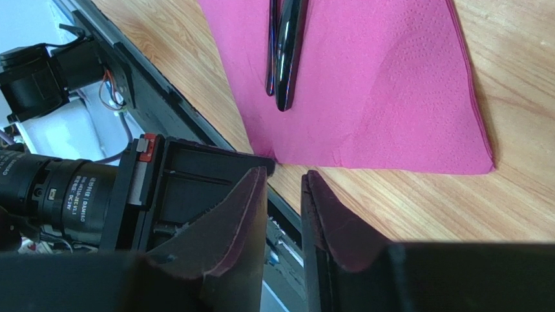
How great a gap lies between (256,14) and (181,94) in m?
0.214

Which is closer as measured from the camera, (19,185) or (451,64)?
(451,64)

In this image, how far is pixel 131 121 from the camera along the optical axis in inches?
25.82

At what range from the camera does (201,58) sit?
1.153 feet

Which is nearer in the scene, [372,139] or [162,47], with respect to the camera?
[372,139]

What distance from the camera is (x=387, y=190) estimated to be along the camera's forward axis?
0.230 meters

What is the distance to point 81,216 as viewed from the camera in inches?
10.98

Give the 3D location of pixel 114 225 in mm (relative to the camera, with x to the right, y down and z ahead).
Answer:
(-103, 44, 267)

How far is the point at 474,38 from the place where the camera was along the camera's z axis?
14.8 centimetres

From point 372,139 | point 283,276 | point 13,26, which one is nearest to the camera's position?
point 372,139

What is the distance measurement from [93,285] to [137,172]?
25.6 cm

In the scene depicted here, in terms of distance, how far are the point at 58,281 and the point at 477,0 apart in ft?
0.499

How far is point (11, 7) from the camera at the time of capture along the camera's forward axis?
29.89 inches

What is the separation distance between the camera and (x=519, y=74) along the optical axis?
5.55 inches

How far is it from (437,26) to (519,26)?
0.031m

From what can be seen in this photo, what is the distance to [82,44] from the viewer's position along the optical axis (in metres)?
0.575

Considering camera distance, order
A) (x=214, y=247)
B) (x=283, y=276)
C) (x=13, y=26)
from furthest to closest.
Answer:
(x=13, y=26) → (x=283, y=276) → (x=214, y=247)

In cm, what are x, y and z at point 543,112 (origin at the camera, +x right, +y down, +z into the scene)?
(9.2, -1.5, 14.1)

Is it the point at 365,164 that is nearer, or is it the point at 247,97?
the point at 365,164

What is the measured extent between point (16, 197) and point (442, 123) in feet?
0.871

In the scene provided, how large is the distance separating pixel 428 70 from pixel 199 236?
0.125m

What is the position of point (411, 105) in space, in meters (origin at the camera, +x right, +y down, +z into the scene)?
(0.060, -0.023, 0.186)

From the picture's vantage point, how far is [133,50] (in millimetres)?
519
